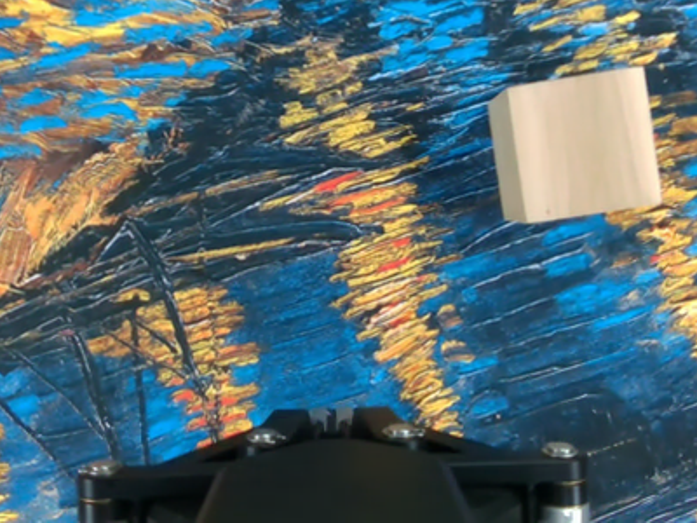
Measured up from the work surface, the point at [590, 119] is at 5.8 centimetres.
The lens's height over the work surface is 40.5 centimetres.
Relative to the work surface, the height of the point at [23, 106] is 0.0 centimetres.
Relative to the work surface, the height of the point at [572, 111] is 5.8 centimetres.
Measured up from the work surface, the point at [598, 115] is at 5.8 centimetres.
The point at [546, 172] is 5.8 centimetres above the work surface.
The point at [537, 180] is 5.8 centimetres above the work surface.
